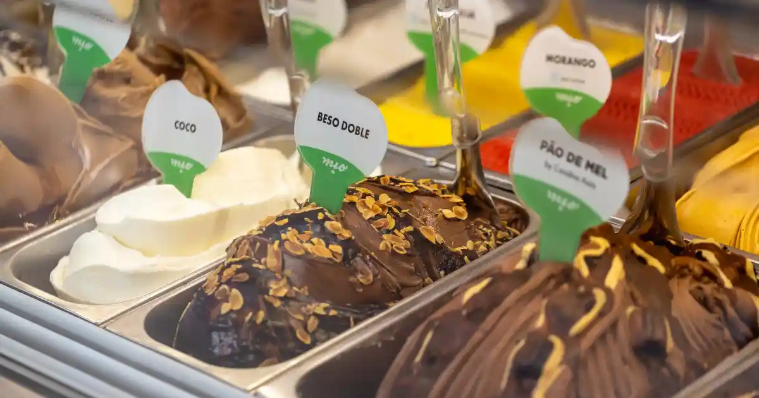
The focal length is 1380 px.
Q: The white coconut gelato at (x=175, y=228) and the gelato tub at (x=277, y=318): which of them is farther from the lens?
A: The white coconut gelato.
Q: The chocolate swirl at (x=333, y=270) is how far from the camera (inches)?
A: 36 inches.
